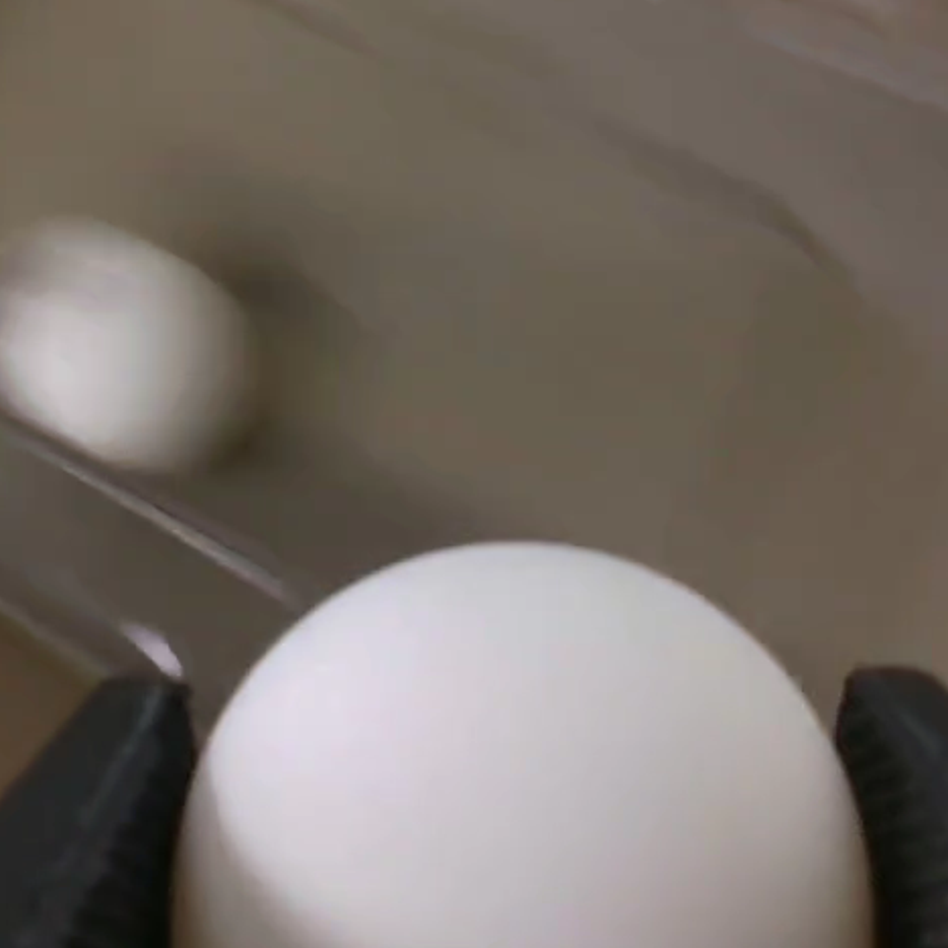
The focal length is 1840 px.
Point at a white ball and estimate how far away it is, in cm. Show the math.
Location: (524, 833)
Edge pixels: (193, 788), (847, 788)
Apparent size = 847 - 193 = 654 px
Physical size ~ 3.6 cm
Distance from the camera = focal length * physical size / apparent size = 1840 * 3.6 / 654 = 10.1 cm
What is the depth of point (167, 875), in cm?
10.4
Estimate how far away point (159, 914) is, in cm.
10.2
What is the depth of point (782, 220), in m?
0.33
